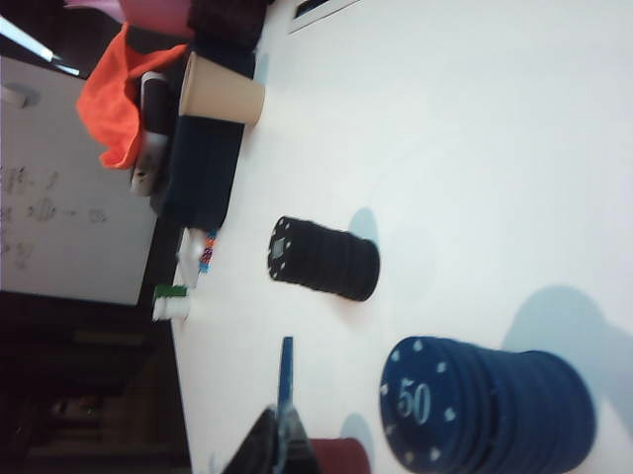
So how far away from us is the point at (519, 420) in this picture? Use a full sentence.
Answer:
The point at (519, 420) lies at roughly 12.5cm from the camera.
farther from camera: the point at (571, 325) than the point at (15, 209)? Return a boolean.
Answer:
False
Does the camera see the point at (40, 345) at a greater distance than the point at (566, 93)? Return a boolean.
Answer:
True
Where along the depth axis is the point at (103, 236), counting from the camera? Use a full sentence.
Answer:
From the lens, the point at (103, 236) is about 224.4cm away.
